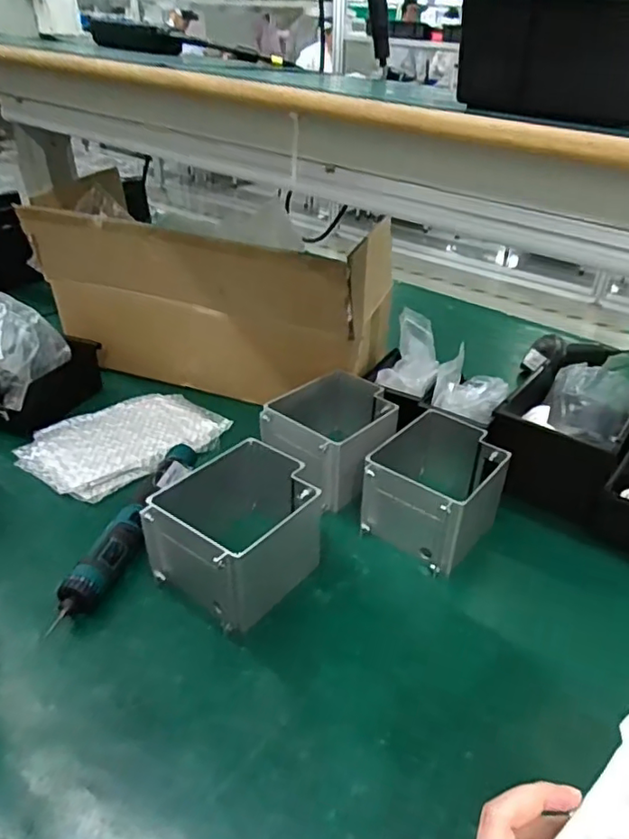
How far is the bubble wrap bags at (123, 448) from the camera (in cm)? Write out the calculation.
Opposite edges: (16, 464), (231, 421)
Real span: about 30.6 cm
Apparent span = sqrt((231 - 16)^2 + (464 - 421)^2) = 219 px
Focal length: about 580 px
Depth = focal length * real span / apparent span = 580 * 30.6 / 219 = 81.0 cm
